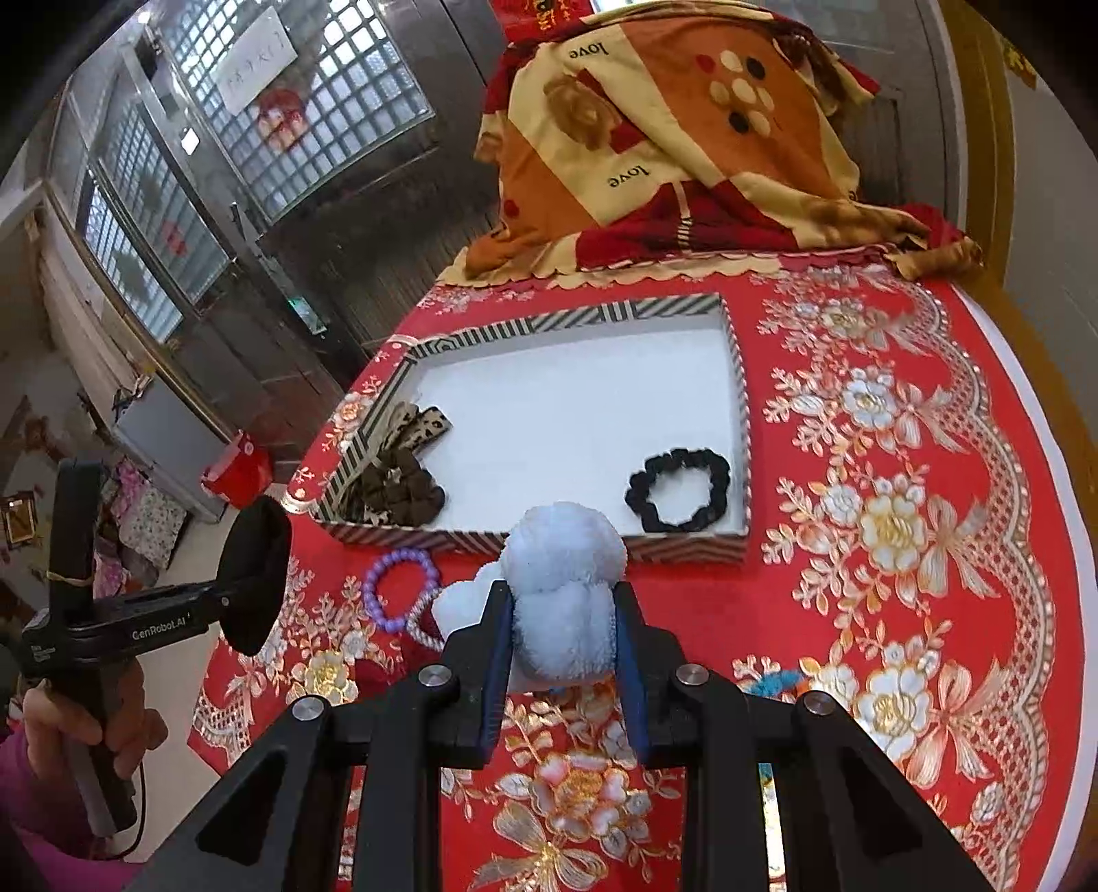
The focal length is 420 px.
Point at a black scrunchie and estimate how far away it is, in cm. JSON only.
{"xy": [676, 457], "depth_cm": 26.0}
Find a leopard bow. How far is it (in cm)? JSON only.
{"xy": [399, 495], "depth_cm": 31.3}
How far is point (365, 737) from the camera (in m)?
0.061
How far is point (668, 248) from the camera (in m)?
0.441
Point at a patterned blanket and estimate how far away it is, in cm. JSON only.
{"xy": [687, 138], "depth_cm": 38.4}
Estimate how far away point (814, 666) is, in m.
0.173
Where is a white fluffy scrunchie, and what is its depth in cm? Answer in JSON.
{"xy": [563, 556], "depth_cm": 11.1}
